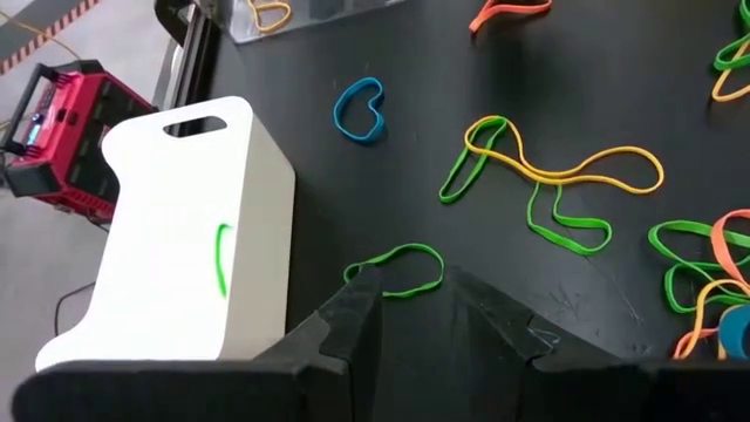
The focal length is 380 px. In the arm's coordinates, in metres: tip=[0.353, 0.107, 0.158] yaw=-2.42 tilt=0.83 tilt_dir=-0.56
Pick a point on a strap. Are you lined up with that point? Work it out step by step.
Strap: pixel (415, 292)
Spot straight below the gripper: (467, 342)
Gap right in the picture ≈ -0.033 m
Gap up in the picture ≈ 0.034 m
Picture right, in the arm's axes = (cos(yaw), sin(yaw)) = (cos(-2.42), sin(-2.42)) = (-0.751, -0.661)
Picture up, in the arm's axes = (-sin(yaw), cos(yaw)) = (0.661, -0.751)
Move = gap right × picture right + gap up × picture up = -0.033 × (-0.751, -0.661) + 0.034 × (0.661, -0.751) = (0.047, -0.004) m
New position = tip + move = (0.353, 0.107) + (0.047, -0.004) = (0.400, 0.103) m
Distance to move = √(0.047² + (-0.004)²) = 0.047 m
Lined up (within 0.02 m)? 0.047 ≥ 0.02, so no
